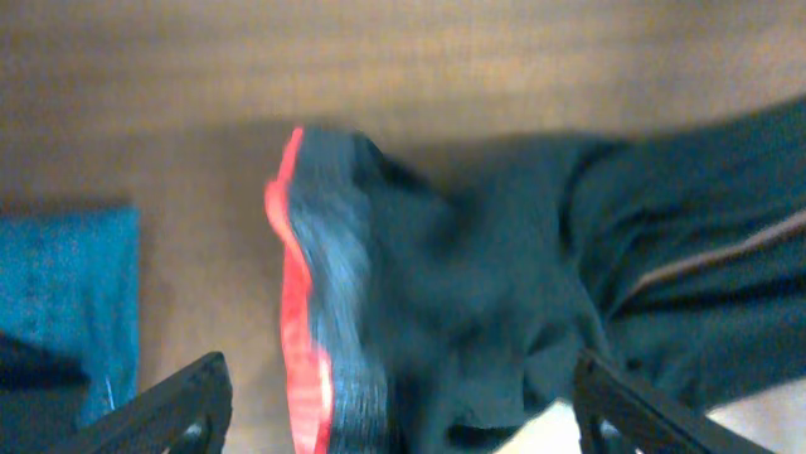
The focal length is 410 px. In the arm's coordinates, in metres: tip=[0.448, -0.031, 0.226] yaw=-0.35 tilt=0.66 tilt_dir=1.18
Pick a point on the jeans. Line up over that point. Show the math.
Jeans: pixel (69, 303)
Going straight down, the gripper lands at: (391, 330)
Offset right in the picture ≈ -0.224 m
Offset up in the picture ≈ 0.017 m
Picture right, in the arm's axes = (cos(yaw), sin(yaw)) = (cos(-0.35), sin(-0.35)) = (0.939, -0.343)
Picture up, in the arm's axes = (-sin(yaw), cos(yaw)) = (0.343, 0.939)
Move = offset right * picture right + offset up * picture up = -0.224 * (0.939, -0.343) + 0.017 * (0.343, 0.939) = (-0.205, 0.093) m
Goal = tip + move = (0.448, -0.031) + (-0.205, 0.093) = (0.243, 0.062) m
Length of the move = sqrt((-0.205)^2 + 0.093^2) = 0.225 m
Lined up before moving (within 0.02 m)? 0.225 >= 0.02, so no
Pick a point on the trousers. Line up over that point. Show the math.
Trousers: pixel (505, 290)
Going straight down, the gripper lands at: (391, 330)
Offset right in the picture ≈ 0.085 m
Offset up in the picture ≈ 0.030 m
Picture right, in the arm's axes = (cos(yaw), sin(yaw)) = (cos(-0.35), sin(-0.35)) = (0.939, -0.343)
Picture up, in the arm's axes = (-sin(yaw), cos(yaw)) = (0.343, 0.939)
Move = offset right * picture right + offset up * picture up = 0.085 * (0.939, -0.343) + 0.030 * (0.343, 0.939) = (0.090, -0.001) m
Goal = tip + move = (0.448, -0.031) + (0.090, -0.001) = (0.538, -0.032) m
Length of the move = sqrt(0.090^2 + (-0.001)^2) = 0.090 m
Lined up before moving (within 0.02 m)? 0.090 >= 0.02, so no
